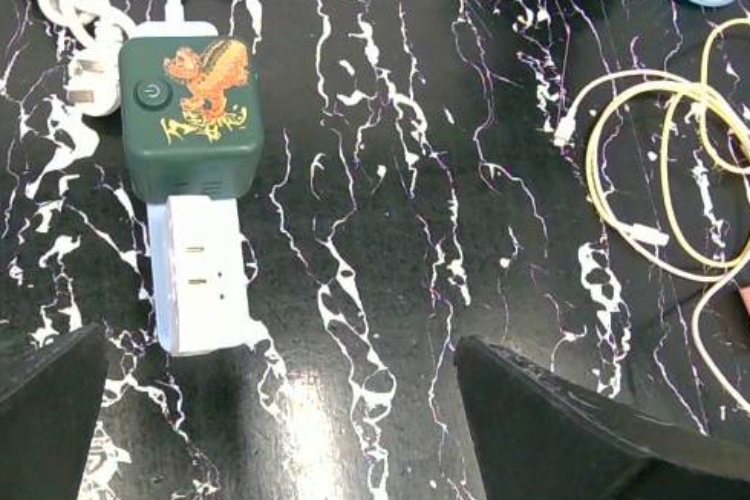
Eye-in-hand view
If this image were rotated 180 degrees, which side of the gripper would the dark green plug block at [190, 106] be on, right or left? Answer: Right
To line up the gripper with the round power button at [153, 94], which way, right or left, should the gripper be moved in the camera's view? Answer: Left
If someone blew on the round power button at [153, 94] from the side facing away from the middle of the photo, which way would it drift in the image, left or right? Answer: Right
